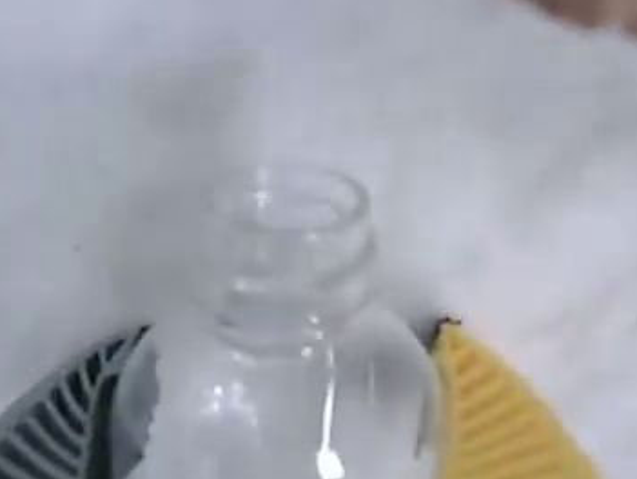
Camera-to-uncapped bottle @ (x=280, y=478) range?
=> ~12.5 centimeters
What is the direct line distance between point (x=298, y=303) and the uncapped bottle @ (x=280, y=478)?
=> ~2.7 centimeters
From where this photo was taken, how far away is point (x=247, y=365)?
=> ~12.9 centimeters
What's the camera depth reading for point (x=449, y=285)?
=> ~12.2 centimeters
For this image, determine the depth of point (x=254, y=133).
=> ~11.0 centimeters
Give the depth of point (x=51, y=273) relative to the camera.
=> ~11.5 centimeters
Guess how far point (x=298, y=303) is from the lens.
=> ~13.0 centimeters
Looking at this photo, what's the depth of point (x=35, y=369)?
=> ~12.2 centimeters
